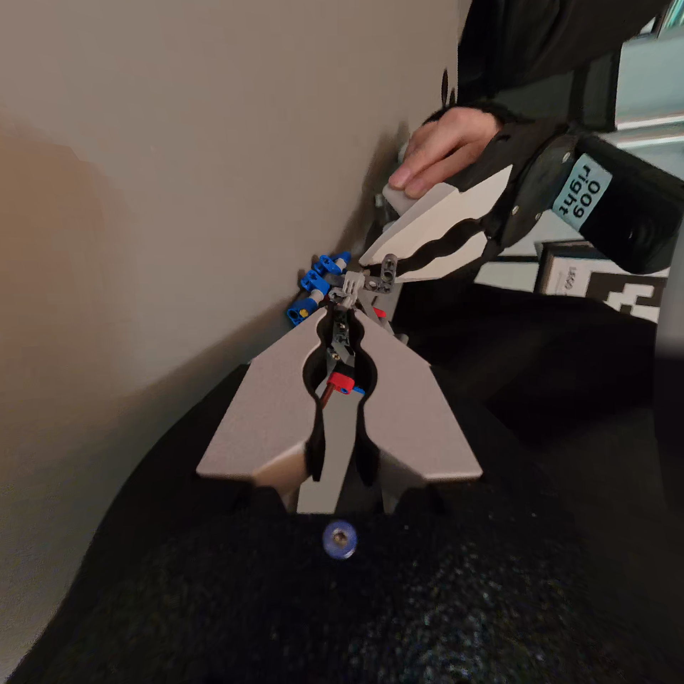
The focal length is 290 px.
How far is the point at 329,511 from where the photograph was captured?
25.3cm

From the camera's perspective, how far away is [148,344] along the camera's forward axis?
0.311 feet

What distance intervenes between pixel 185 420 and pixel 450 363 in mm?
287

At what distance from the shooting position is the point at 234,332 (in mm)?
126

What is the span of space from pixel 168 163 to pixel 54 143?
28 millimetres

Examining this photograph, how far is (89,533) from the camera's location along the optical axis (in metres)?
0.089

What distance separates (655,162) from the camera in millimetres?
2651

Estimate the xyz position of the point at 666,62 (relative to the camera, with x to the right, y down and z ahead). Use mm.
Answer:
(2760, -2381, 2444)

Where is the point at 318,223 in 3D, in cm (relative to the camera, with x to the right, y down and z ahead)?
(-1.4, -6.9, 16.8)

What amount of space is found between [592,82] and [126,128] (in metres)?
1.237

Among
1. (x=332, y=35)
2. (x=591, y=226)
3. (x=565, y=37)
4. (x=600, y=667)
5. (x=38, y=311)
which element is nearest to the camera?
(x=600, y=667)

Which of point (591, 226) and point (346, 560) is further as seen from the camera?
point (591, 226)

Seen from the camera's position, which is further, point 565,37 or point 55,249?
point 565,37

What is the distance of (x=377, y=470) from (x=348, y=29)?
0.741 feet

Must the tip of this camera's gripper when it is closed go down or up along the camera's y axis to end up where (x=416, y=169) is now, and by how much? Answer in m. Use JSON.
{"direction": "up", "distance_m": 0.095}

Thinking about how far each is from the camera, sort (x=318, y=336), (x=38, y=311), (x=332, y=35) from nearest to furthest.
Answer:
(x=38, y=311), (x=318, y=336), (x=332, y=35)

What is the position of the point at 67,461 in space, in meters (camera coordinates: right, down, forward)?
(-0.077, 0.034, 0.081)

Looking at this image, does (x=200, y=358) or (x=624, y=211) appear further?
(x=624, y=211)

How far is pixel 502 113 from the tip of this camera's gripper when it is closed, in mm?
182

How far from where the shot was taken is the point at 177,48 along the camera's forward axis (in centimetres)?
8.7

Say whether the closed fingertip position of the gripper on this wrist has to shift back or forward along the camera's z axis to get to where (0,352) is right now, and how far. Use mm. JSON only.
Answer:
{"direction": "back", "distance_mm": 87}

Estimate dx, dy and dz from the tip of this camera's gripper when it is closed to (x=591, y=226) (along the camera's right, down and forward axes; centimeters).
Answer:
(16.5, -6.2, 3.7)

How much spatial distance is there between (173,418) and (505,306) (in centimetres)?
38.5

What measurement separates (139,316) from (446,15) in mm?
445

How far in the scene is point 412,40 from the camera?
24.1cm

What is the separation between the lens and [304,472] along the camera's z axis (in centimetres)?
7.1

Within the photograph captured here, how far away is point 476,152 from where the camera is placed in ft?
0.577
